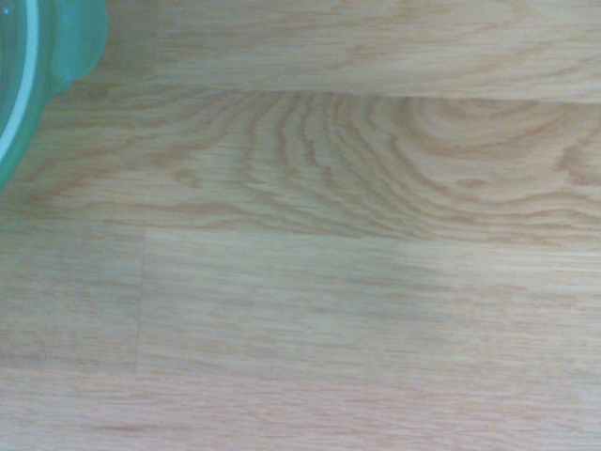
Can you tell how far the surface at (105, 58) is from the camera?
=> 20.9 cm
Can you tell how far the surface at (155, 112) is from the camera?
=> 20.9 cm
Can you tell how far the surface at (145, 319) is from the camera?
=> 20.6 cm
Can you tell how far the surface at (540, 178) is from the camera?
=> 20.4 cm
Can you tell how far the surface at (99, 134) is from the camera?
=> 20.9 cm
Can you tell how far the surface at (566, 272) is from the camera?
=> 20.2 cm
